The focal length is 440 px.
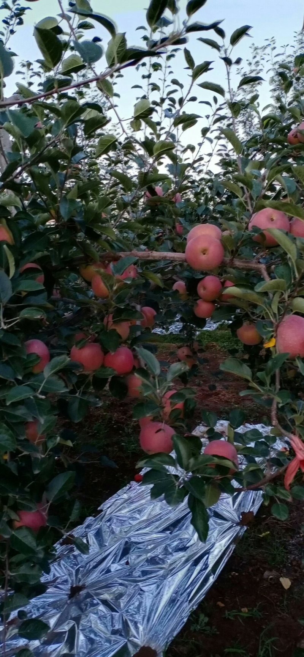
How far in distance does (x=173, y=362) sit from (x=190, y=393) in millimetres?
2997

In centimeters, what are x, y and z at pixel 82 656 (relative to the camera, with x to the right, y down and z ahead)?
(-22, 103, 137)

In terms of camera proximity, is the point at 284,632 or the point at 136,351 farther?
the point at 284,632

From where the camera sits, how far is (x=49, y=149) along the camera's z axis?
0.86 m

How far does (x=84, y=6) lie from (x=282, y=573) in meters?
1.99

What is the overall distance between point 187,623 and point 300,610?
0.41m

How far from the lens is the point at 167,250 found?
1507mm

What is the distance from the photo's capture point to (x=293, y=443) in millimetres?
700

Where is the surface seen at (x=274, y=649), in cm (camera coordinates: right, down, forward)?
(40, 105, 143)

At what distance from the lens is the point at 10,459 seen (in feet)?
2.76

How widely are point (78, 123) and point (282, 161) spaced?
725mm

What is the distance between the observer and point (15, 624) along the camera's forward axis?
1.41 m

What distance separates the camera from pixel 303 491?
3.05ft

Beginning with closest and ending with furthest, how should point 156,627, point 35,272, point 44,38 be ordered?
point 44,38, point 35,272, point 156,627

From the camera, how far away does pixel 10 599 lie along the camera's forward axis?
0.87m

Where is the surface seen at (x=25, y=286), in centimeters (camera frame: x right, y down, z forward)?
(-23, -7, 79)

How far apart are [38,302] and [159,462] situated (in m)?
0.38

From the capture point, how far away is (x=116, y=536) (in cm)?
190

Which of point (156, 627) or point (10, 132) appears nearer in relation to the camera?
point (10, 132)

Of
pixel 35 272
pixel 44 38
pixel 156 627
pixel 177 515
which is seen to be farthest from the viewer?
pixel 177 515

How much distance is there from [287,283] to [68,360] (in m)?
0.42

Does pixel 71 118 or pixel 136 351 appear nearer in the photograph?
pixel 71 118

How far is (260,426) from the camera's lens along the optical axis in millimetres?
2771
